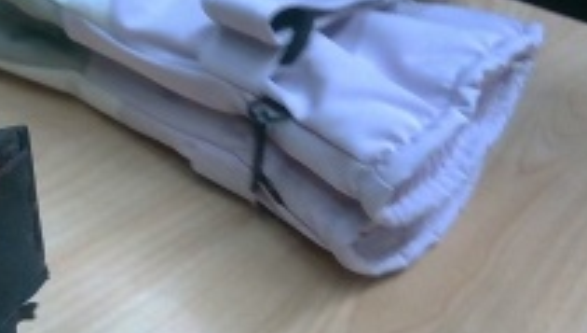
Query: I need the actual distance from the surface at (143, 278) to the gloves at (247, 60), not the on-screen one. Use metres. No need to be exact. Format: JSON
Result: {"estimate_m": 0.07}
Query: I need the actual distance from the surface at (244, 281) to the surface at (46, 107), not the on-screen one. Use metres. No need to be exact. Format: JSON
Result: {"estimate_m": 0.12}
Query: I need the actual distance from the surface at (512, 239) to the surface at (278, 320), not the on-screen one. Use metres. No need to be exact. Format: JSON
Result: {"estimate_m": 0.10}
Query: I need the actual distance from the surface at (54, 15) to the surface at (171, 149), not the on-screen one. Use metres. No need to be exact. Format: JSON
Result: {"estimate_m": 0.07}
Query: The gloves at (247, 60) or the surface at (46, 107): which one is nearer the camera? Format: JSON
Result: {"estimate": "gloves at (247, 60)"}
Query: Depth-wise, the surface at (278, 320) or the surface at (512, 239): which comes first? Format: JSON
Result: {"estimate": "surface at (278, 320)"}
